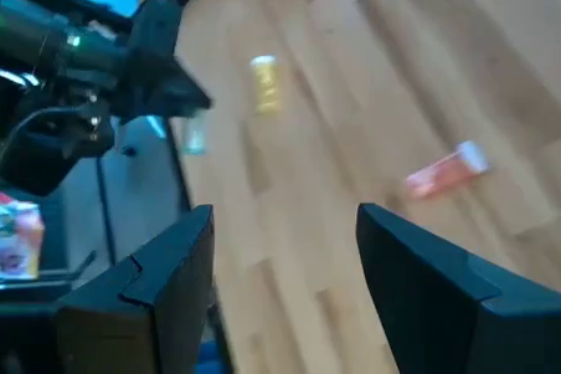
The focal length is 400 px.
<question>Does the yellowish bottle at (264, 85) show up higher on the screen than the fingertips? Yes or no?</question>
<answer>yes</answer>
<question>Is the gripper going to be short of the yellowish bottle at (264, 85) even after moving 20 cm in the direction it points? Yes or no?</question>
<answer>yes</answer>
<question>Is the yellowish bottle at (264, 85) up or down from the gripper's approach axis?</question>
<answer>down</answer>
